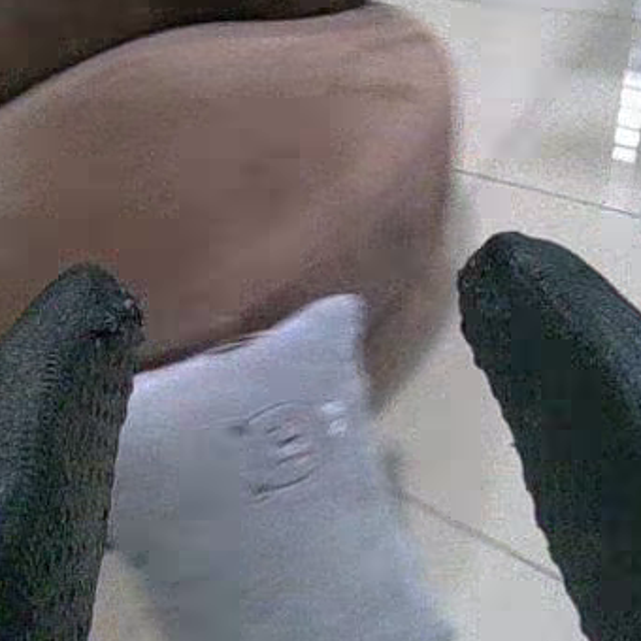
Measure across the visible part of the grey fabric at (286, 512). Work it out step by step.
Real span ≈ 22.7 cm
Endpoints: (125, 555), (389, 485)
Span in pixels = √((389 - 125)² + (555 - 485)²) = 273 px
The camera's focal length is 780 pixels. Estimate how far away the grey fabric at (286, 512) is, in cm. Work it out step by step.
Distance = focal length · real span / span in pixels = 780 · 22.7 / 273 = 64.9 cm
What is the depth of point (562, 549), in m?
0.08
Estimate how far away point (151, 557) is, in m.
0.61
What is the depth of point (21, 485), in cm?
6.4
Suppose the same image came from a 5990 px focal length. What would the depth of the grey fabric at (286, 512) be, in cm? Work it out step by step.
Distance = focal length · real span / span in pixels = 5990 · 22.7 / 273 = 498.1 cm
